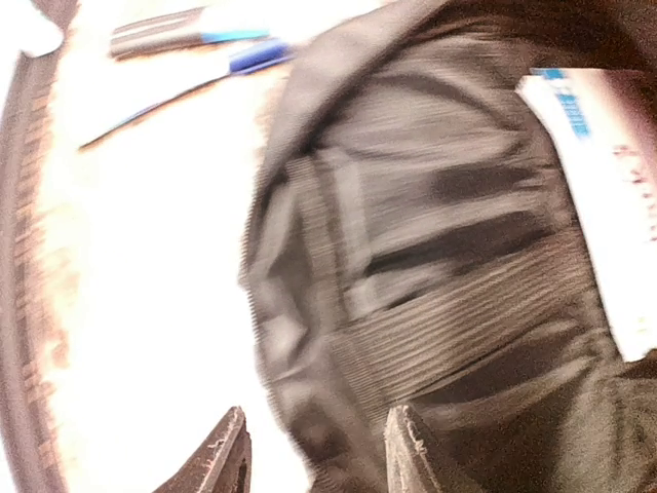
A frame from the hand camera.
What's the range from the camera to the surface at (378, 232), in centimetres? Digits only. Answer: 14.1
What's the depth to the surface at (332, 88), in centimetres? Digits only. Answer: 13.4
Estimate the distance between the camera and the surface at (291, 468). Give it in centimetres. Digits only. Answer: 15.7
What's the distance from my viewpoint to the surface at (208, 393), in centimetres? Digits only. Answer: 15.9
